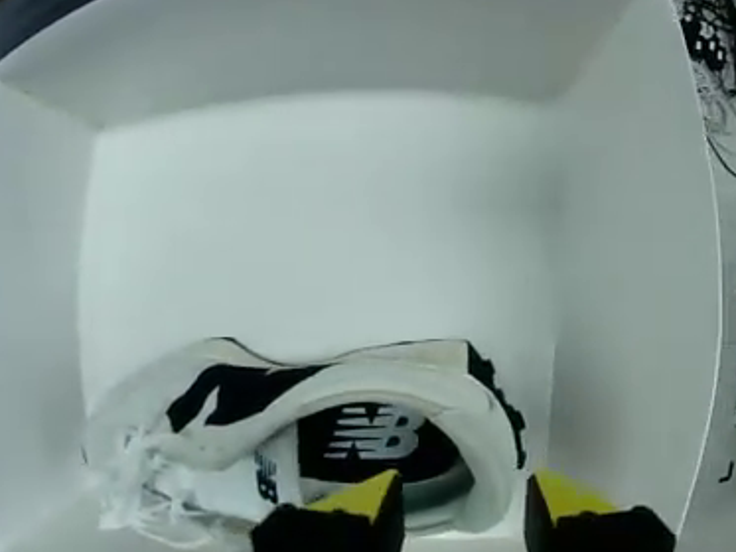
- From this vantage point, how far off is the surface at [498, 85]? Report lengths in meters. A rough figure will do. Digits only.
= 0.23
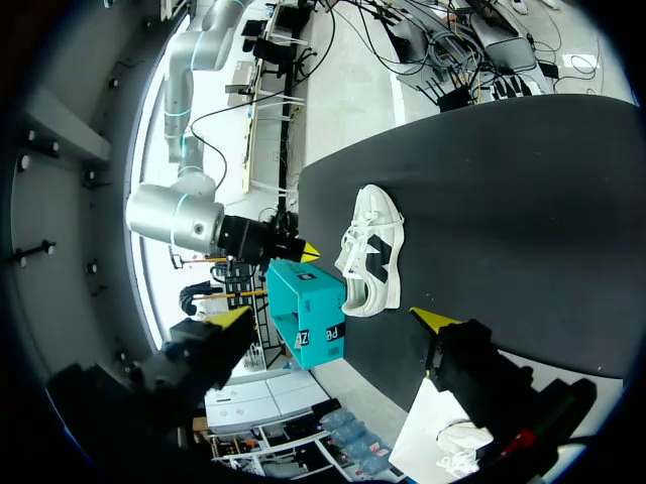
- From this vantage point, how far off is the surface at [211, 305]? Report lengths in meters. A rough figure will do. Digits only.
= 2.72
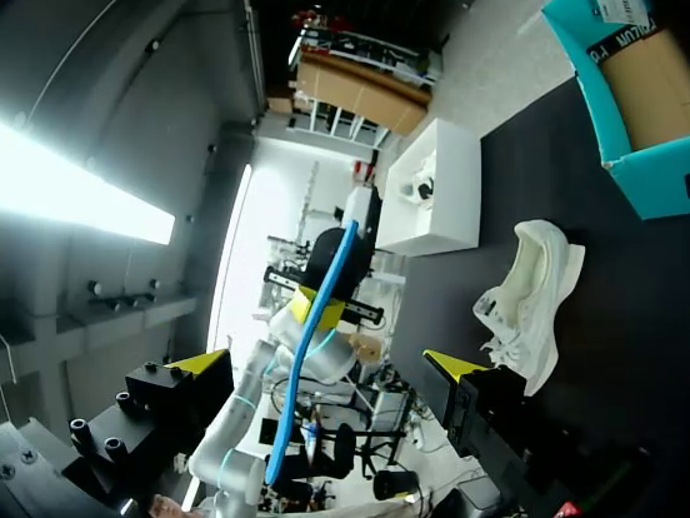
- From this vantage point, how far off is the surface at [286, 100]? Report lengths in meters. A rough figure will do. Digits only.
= 4.17
